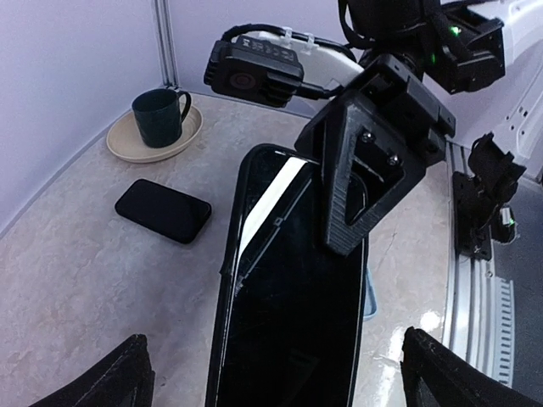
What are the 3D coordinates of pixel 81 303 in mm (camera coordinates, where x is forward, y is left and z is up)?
(331, 257, -134)

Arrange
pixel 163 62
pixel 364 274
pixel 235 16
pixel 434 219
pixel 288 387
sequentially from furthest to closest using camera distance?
pixel 163 62, pixel 235 16, pixel 434 219, pixel 364 274, pixel 288 387

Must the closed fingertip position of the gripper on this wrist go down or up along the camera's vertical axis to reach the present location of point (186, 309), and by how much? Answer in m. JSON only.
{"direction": "down", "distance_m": 0.078}

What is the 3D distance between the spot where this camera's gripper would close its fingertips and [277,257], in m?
0.05

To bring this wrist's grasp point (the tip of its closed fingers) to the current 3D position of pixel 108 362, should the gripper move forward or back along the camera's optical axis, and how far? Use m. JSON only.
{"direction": "back", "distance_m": 0.024}

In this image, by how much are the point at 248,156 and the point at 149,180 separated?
1.291 feet

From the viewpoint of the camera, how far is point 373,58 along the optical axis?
0.660 ft

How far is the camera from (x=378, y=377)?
0.29m

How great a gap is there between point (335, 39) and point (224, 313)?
0.60 m

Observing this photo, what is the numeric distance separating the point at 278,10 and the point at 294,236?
1.926 ft

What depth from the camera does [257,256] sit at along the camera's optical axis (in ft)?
0.43

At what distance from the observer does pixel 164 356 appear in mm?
301

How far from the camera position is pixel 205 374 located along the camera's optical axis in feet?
0.96

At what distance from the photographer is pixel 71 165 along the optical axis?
509mm

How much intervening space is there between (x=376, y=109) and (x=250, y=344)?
0.450 feet

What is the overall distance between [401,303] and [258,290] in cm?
30.1

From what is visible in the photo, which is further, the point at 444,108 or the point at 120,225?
the point at 120,225

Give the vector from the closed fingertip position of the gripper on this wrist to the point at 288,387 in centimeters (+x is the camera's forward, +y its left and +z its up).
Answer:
(2.2, -0.6, -3.1)

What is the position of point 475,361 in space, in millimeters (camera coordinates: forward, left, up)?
(288, -263, -204)

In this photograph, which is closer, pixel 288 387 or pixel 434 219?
pixel 288 387

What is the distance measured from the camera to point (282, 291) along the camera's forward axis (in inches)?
5.11

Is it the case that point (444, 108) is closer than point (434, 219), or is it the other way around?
point (444, 108)

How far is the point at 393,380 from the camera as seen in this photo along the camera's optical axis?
0.29m

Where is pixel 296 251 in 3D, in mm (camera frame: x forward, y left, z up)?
(138, -11, -22)

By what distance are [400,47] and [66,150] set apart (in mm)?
626

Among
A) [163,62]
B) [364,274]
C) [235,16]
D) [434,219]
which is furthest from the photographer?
[163,62]

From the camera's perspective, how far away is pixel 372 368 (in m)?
0.30
